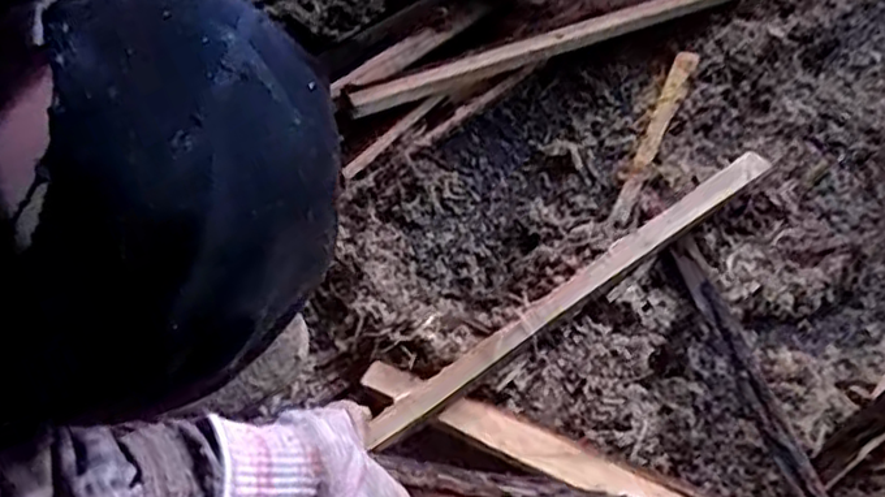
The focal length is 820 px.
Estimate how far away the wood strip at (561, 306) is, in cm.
51.9
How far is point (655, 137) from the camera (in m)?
0.595
